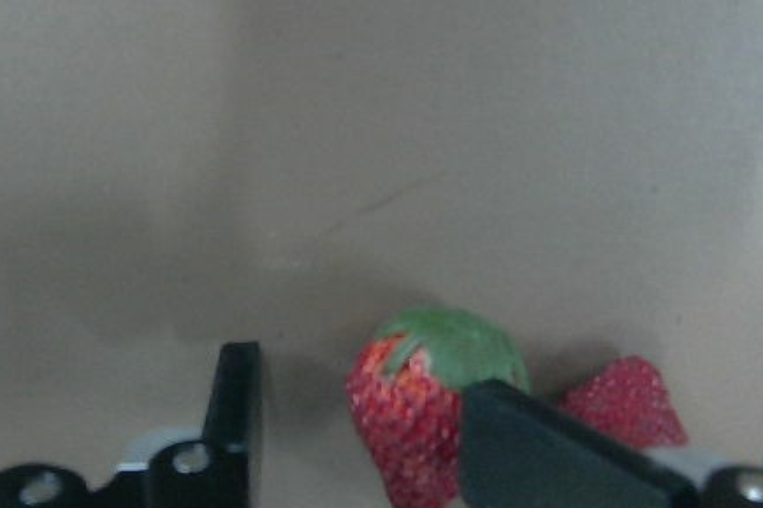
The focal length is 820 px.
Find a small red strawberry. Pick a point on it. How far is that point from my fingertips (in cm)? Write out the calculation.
Where the fingertips would meet: at (363, 393), depth ≈ 15.9 cm
Small red strawberry: at (428, 354), depth ≈ 14.5 cm
Ahead = object depth - fingertip depth = 14.5 - 15.9 = -1.4 cm
Right of the fingertips ≈ 1.0 cm
Down from the fingertips ≈ -1.0 cm
Total distance = √(ahead² + right² + down²) = √((-1.4)² + 1.0² + (-1.0)²) = 2.0 cm
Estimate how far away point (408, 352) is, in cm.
14.7
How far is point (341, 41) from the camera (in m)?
0.136
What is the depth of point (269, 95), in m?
0.136
